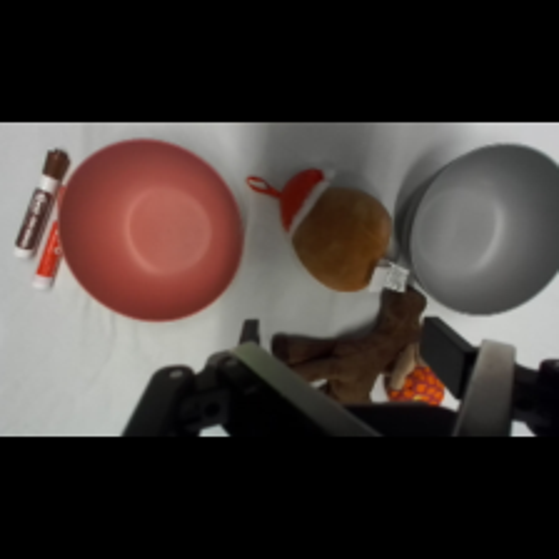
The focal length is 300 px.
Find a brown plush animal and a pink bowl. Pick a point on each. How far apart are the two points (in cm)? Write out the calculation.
Brown plush animal: at (363, 350), depth: about 35.4 cm
Pink bowl: at (150, 228), depth: about 34.4 cm
Gap in the image plane: about 28.3 cm
Depth gap = 35.4 - 34.4 = 1.0 cm
Total distance = sqrt(gap in the image plane^2 + depth gap^2) = sqrt(28.3^2 + 1.0^2) = 28.3 cm
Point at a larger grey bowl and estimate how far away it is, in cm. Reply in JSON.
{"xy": [492, 243], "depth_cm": 37.4}
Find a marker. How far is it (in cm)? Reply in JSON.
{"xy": [43, 215], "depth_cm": 32.7}
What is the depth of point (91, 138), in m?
0.322
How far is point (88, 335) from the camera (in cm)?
37.2
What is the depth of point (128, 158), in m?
0.290
